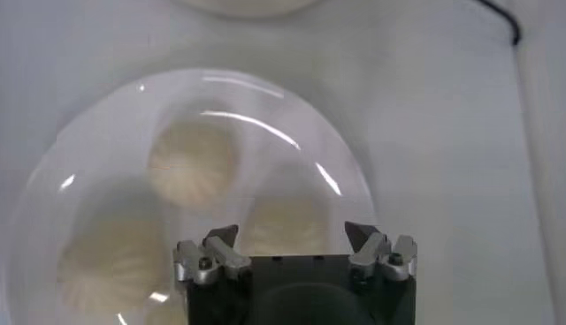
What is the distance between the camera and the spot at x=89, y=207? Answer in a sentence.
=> The estimated depth of the spot at x=89, y=207 from the camera is 260 mm.
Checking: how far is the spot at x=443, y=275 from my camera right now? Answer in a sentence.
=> The image puts the spot at x=443, y=275 at a depth of 294 mm.
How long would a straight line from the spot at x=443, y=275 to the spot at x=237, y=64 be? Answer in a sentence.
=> Taking depth into account, the spot at x=443, y=275 and the spot at x=237, y=64 are 303 mm apart.
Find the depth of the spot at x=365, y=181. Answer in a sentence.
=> Relative to the camera, the spot at x=365, y=181 sits at a depth of 293 mm.
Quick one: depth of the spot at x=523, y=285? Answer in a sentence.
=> The estimated depth of the spot at x=523, y=285 from the camera is 302 mm.
